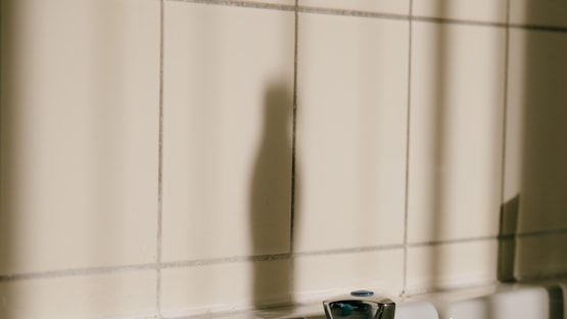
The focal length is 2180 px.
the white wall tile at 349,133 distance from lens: 172 centimeters
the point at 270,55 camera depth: 164 centimeters
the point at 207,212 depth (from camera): 160 centimeters
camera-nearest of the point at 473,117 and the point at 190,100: The point at 190,100
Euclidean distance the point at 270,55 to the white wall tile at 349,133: 11 centimeters
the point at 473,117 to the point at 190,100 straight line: 35 centimeters
